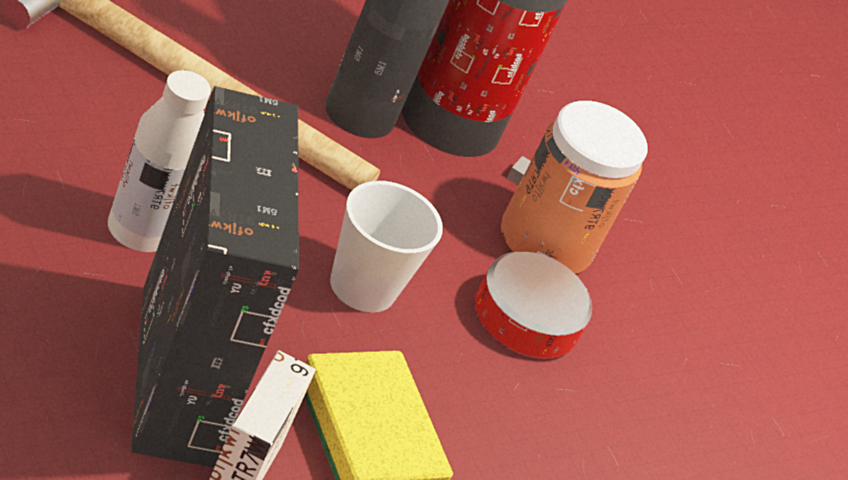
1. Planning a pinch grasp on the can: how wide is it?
Side to side, the width of the can is about 0.08 metres.
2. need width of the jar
Edge to edge, the jar spans 0.08 metres.
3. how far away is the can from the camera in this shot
By my estimate, the can is 1.49 metres from the camera.
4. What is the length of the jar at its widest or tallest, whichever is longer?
The span of the jar along its longest direction is 0.12 metres.
